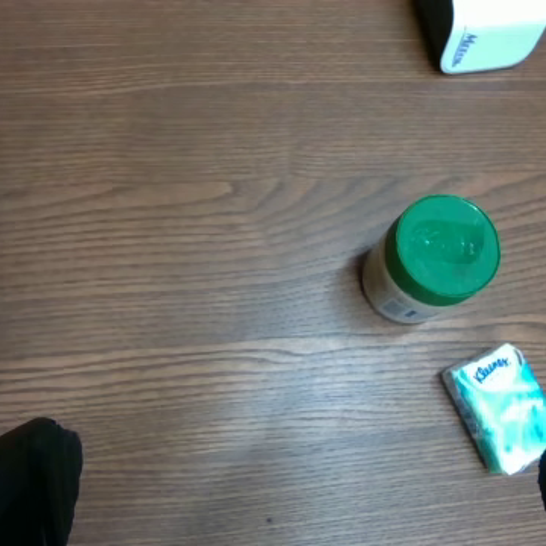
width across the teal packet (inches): 2.2
